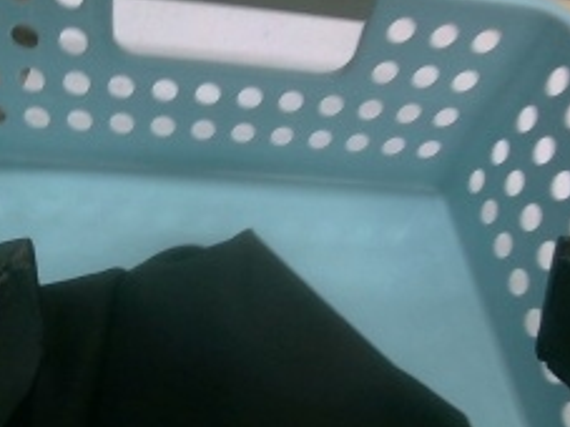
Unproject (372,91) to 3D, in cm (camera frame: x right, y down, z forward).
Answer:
(3.0, -4.3, 19.6)

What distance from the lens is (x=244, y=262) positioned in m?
0.193

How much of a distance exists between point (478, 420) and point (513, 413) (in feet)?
0.043

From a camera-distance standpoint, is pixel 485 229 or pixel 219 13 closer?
pixel 485 229

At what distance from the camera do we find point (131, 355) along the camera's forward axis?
16.2 centimetres

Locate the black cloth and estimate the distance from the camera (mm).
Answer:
(242, 405), 161 mm

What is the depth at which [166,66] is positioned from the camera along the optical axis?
178mm

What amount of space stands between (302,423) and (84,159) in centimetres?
12.1

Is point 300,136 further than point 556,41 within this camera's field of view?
Yes

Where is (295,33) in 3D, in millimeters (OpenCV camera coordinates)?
(4, -97, 297)

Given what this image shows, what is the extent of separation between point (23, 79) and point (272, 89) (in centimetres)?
8.3

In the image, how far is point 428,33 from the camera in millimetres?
182

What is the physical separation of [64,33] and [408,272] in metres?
0.145

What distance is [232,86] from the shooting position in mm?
187

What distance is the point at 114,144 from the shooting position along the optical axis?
7.71 inches

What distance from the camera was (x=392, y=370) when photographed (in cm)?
18.0

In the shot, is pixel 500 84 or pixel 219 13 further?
pixel 219 13

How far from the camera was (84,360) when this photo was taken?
0.157 metres
